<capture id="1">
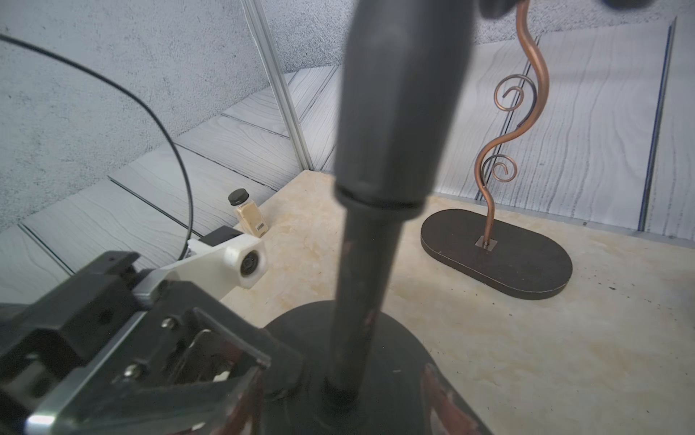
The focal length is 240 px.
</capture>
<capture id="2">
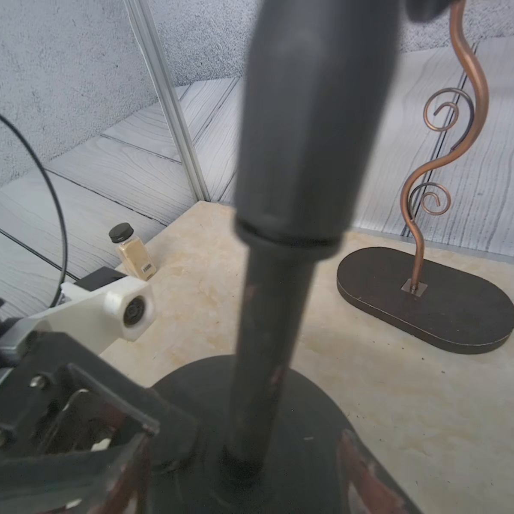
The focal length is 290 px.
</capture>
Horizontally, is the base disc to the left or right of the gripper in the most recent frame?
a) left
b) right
b) right
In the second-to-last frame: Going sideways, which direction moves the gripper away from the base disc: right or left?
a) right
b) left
b) left
